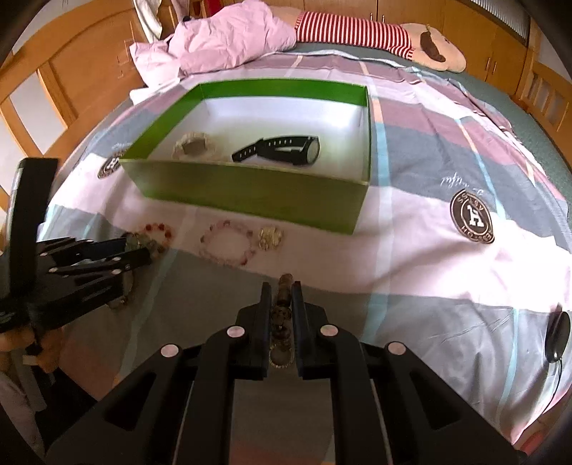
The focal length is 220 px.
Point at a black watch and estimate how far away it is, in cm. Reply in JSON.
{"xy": [282, 150], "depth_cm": 25.4}
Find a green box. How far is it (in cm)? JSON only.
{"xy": [250, 193], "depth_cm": 19.5}
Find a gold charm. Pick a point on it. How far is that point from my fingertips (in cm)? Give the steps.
Where the fingertips would meet: pixel (284, 293), depth ≈ 12.9 cm
Gold charm: pixel (270, 237), depth ≈ 20.6 cm
Ahead = object depth − fingertip depth = 20.6 − 12.9 = 7.7 cm
Right of the fingertips ≈ -1.3 cm
Down from the fingertips ≈ -3.2 cm
Distance = √(ahead² + right² + down²) = √(7.7² + (-1.3)² + (-3.2)²) = 8.4 cm
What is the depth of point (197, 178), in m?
0.194
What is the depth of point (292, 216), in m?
0.207
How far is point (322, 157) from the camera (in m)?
0.266
